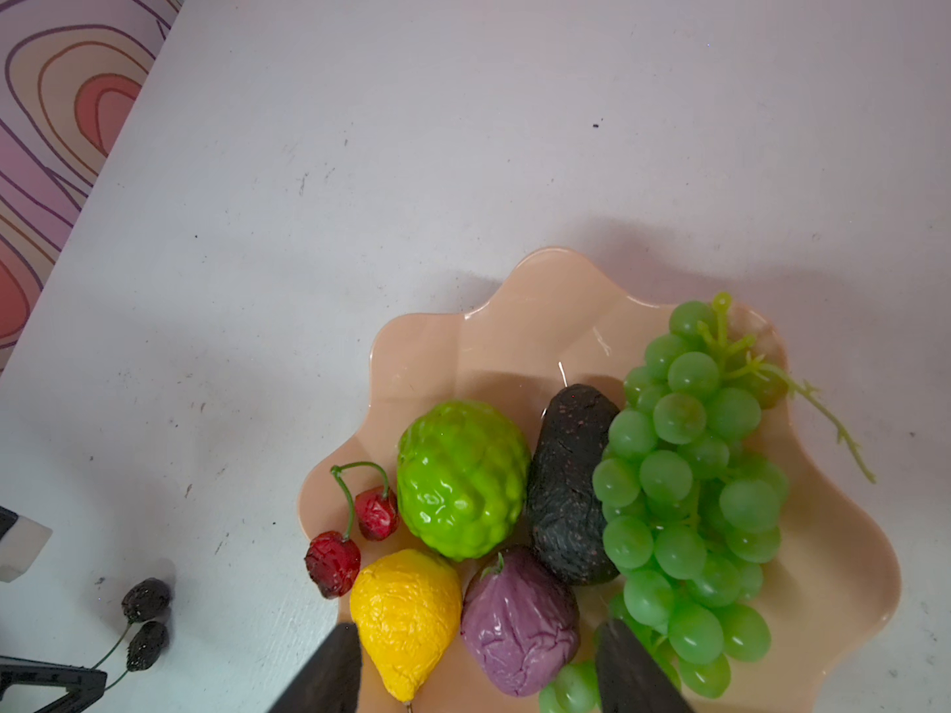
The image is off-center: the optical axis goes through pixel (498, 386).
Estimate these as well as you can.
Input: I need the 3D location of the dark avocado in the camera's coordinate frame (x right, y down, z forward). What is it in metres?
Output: (0.041, 0.037, 0.202)
